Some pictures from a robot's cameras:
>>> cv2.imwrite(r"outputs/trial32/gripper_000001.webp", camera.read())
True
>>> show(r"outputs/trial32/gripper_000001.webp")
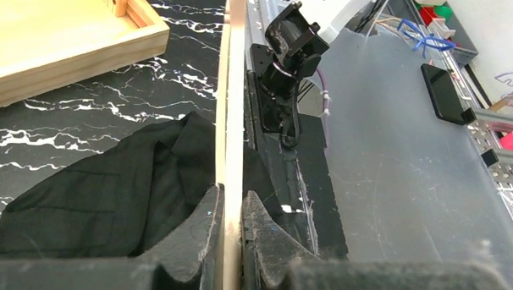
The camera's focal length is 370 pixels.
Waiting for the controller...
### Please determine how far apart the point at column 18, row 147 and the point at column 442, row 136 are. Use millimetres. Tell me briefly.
749 millimetres

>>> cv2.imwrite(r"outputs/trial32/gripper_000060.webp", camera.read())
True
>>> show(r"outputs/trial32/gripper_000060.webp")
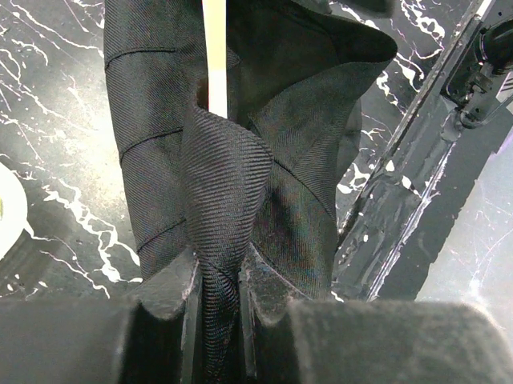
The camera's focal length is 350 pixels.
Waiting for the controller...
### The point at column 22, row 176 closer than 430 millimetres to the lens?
yes

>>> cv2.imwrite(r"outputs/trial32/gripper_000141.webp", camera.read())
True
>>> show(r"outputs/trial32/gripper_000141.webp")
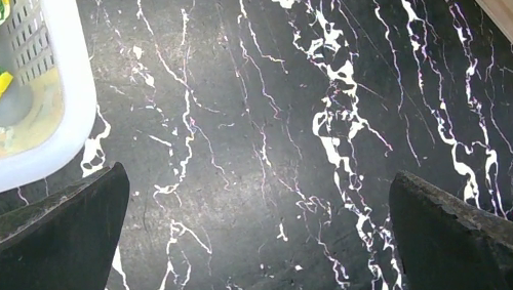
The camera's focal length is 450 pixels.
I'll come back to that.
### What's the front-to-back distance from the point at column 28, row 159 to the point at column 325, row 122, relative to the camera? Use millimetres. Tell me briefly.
Roughly 187 millimetres farther from the camera.

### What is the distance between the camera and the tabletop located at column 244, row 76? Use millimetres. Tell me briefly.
353 millimetres, roughly.

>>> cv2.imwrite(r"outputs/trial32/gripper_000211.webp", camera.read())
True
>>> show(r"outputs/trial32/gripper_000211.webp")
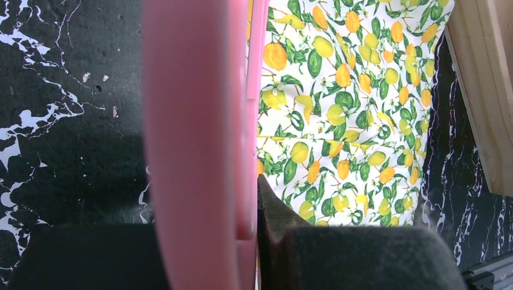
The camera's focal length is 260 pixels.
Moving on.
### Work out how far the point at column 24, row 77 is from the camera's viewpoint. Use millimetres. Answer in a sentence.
It's roughly 163 millimetres from the lens.

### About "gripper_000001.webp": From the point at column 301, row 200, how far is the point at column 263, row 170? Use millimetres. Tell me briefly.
Approximately 77 millimetres.

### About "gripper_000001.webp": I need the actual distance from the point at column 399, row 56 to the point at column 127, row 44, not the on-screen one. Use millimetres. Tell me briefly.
Close to 628 millimetres.

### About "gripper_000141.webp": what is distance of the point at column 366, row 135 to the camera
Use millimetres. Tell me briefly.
Around 405 millimetres.

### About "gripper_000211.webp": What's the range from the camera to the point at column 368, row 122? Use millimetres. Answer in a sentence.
The depth is 286 millimetres.

